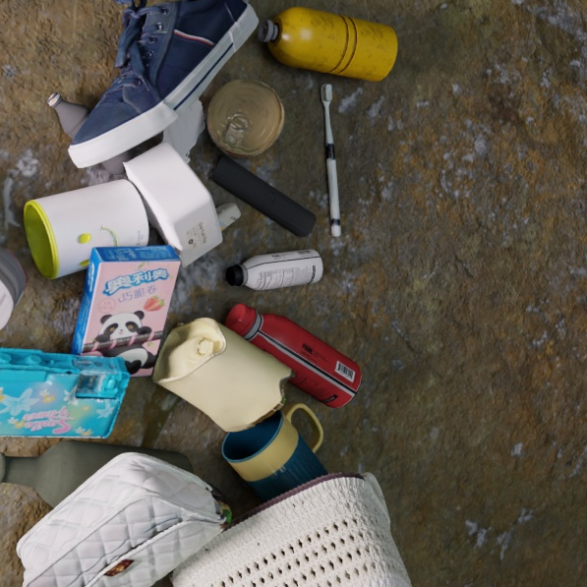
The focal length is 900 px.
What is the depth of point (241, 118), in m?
0.995
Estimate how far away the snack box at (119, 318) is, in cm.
93.3
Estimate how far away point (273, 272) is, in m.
1.028
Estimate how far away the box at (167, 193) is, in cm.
96.1
